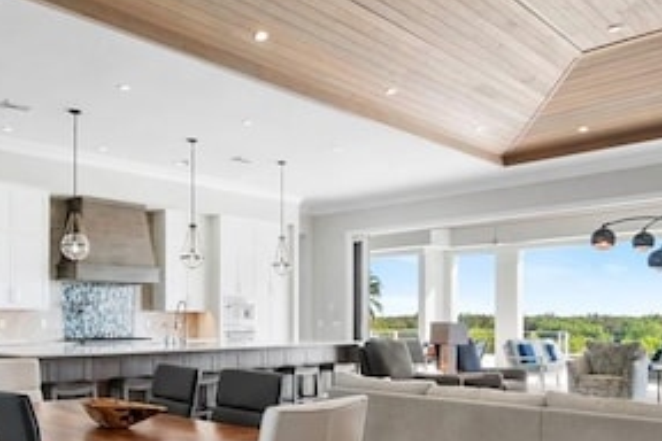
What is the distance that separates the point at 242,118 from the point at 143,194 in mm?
2748

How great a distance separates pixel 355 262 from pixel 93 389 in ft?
20.4

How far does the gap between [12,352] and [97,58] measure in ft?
7.95

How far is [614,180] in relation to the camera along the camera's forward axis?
862 cm

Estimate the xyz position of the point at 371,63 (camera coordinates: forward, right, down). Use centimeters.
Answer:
(594, 32, -126)

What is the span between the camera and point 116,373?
5.96 meters

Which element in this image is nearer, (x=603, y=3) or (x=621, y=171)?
(x=603, y=3)

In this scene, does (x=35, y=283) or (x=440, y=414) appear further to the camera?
(x=35, y=283)

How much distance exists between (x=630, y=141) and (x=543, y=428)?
5047 mm

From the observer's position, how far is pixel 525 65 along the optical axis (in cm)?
606

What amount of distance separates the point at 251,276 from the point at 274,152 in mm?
2705

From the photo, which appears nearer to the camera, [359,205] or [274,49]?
[274,49]

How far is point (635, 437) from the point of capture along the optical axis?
3457 mm

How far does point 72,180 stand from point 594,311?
1030 cm

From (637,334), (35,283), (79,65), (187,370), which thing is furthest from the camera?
(637,334)

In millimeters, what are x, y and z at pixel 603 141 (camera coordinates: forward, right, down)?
(8101, 3087, -853)

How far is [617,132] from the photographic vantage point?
7.97 meters

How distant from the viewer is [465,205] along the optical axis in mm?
10028

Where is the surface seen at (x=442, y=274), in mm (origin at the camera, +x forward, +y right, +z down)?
(13885, 2229, 1143)

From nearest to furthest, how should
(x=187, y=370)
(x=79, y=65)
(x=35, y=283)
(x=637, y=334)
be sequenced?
(x=187, y=370), (x=79, y=65), (x=35, y=283), (x=637, y=334)

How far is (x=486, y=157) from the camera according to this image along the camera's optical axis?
8.68 meters

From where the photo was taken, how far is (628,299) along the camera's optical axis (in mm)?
13561

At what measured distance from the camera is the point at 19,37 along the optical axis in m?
4.98
